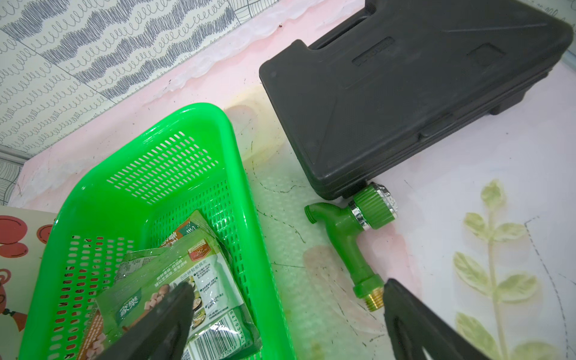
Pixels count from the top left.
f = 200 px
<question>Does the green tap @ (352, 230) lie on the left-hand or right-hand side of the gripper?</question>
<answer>Pretty sure it's right.</answer>
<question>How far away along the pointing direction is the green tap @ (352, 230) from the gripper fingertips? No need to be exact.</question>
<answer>Estimated 91 mm.</answer>
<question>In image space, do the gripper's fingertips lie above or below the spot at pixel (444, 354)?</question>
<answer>The gripper's fingertips appear above the spot at pixel (444, 354) in the picture.</answer>
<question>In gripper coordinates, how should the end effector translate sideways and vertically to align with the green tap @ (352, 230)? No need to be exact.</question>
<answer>Move 64 mm to the right and 44 mm down.</answer>
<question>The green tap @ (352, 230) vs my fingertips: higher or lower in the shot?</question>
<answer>The green tap @ (352, 230) is higher in the shot.</answer>
